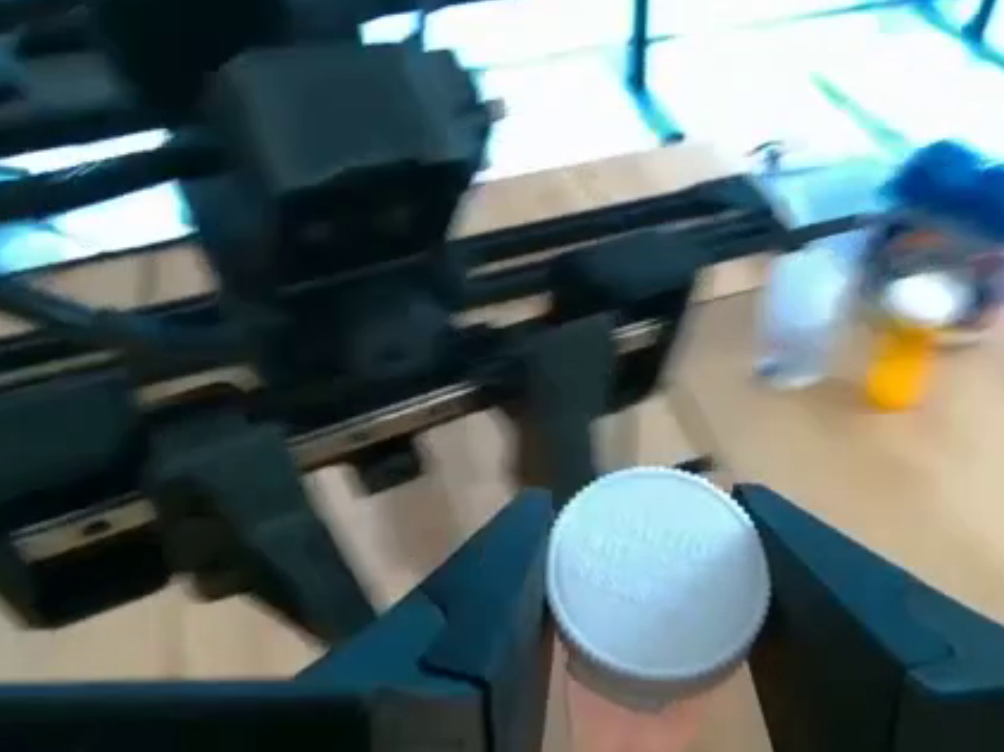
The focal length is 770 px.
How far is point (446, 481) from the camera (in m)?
0.52
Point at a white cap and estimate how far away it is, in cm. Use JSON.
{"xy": [660, 586], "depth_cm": 8.7}
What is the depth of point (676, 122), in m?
2.58
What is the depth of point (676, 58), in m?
2.91
